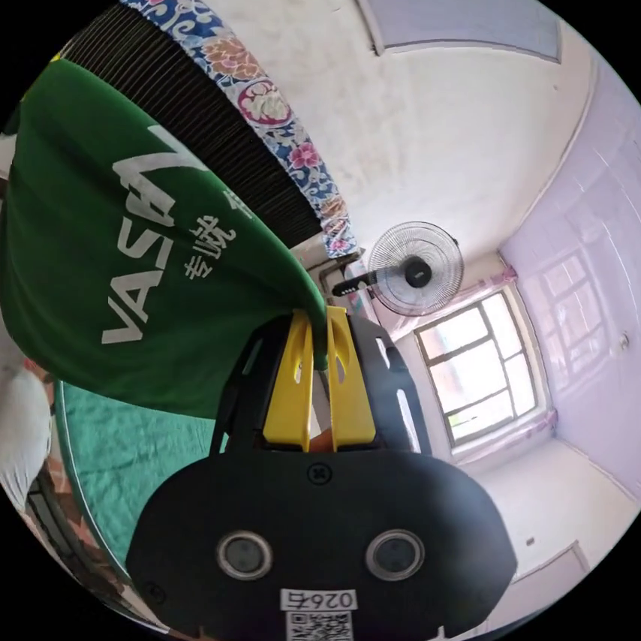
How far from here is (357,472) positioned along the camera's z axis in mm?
46

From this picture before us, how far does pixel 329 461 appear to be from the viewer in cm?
4.9

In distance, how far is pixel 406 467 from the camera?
4.5cm

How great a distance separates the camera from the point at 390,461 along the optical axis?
0.05 m

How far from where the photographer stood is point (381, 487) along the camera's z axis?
4.2 cm

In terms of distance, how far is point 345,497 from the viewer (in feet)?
0.13

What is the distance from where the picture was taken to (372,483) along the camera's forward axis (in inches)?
1.69

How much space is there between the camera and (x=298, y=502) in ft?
0.13
